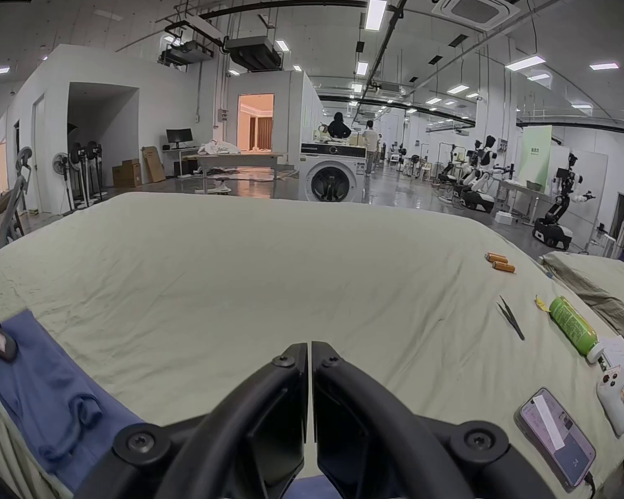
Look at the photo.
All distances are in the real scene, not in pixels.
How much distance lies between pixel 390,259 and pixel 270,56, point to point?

Straight line: 6.80m.

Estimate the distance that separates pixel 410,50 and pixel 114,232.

Just about 9.82m.

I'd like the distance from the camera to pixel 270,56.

The depth is 4.83m.

